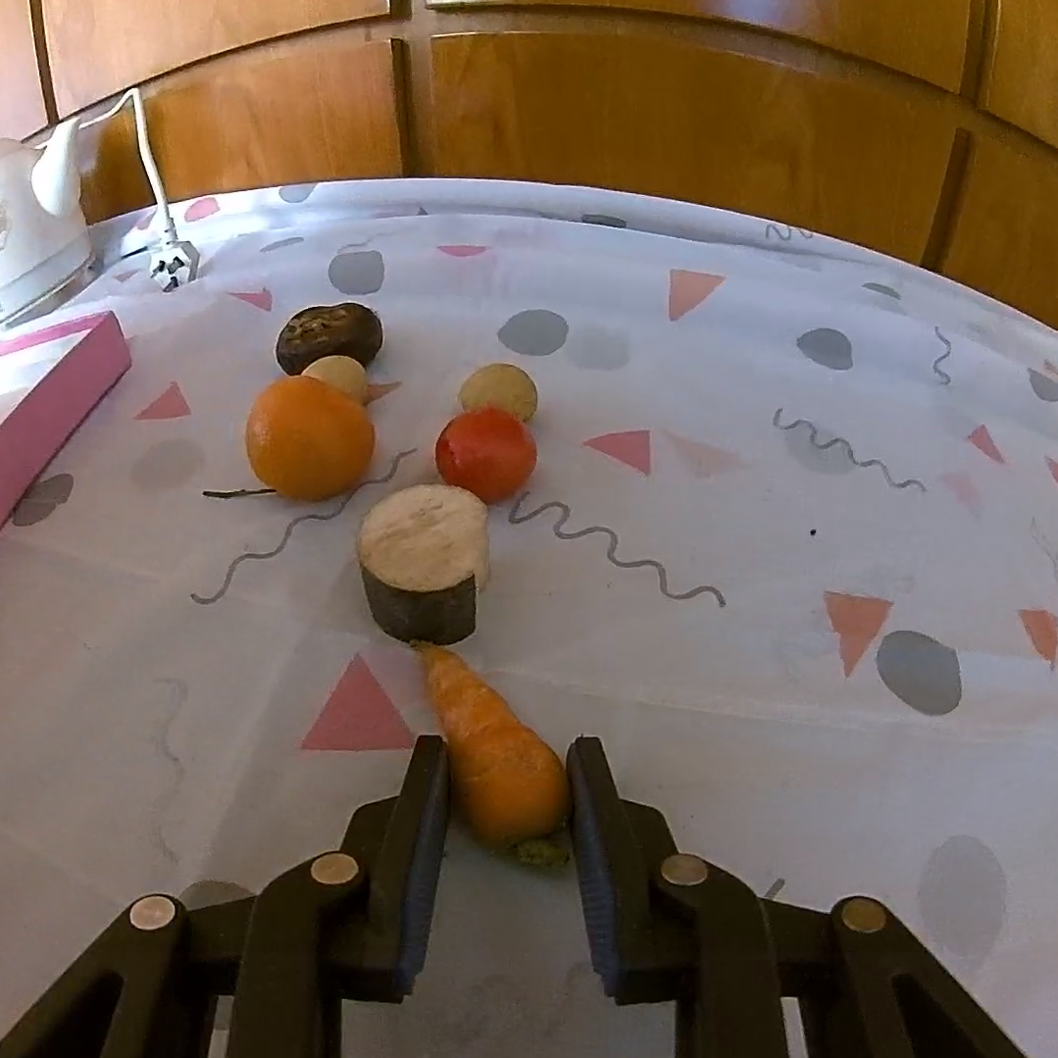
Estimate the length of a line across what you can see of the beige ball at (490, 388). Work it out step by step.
Real size ~ 2.5 cm
Endpoints: (463, 383), (538, 397)
Apparent size = sqrt((538 - 463)**2 + (397 - 383)**2) = 76 px
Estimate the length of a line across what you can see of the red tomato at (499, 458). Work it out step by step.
Real size ~ 2.8 cm
Endpoints: (443, 430), (530, 474)
Apparent size = sqrt((530 - 443)**2 + (474 - 430)**2) = 97 px
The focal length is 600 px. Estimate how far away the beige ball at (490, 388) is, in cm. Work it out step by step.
Distance = focal length * real size / apparent size = 600 * 2.5 / 76 = 19.7 cm
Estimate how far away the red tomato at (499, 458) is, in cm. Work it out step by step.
Distance = focal length * real size / apparent size = 600 * 2.8 / 97 = 17.3 cm
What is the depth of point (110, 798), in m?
0.11
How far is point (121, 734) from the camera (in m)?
0.12
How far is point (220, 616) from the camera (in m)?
0.15
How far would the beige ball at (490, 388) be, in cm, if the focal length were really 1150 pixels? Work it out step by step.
Distance = focal length * real size / apparent size = 1150 * 2.5 / 76 = 37.8 cm
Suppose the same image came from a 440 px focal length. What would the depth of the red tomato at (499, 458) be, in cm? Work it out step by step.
Distance = focal length * real size / apparent size = 440 * 2.8 / 97 = 12.7 cm
